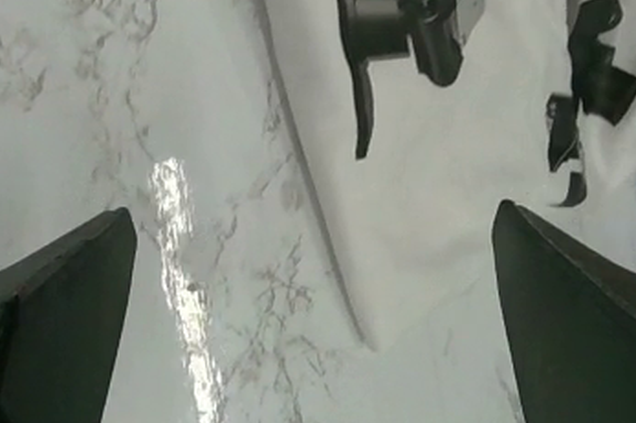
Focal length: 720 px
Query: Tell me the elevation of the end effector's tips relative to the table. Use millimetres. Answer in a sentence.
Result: I'd estimate 102 millimetres.
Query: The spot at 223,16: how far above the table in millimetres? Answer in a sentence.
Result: Its height is 0 millimetres.
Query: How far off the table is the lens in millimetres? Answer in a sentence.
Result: It's 206 millimetres up.
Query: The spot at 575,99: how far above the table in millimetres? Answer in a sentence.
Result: Its height is 22 millimetres.
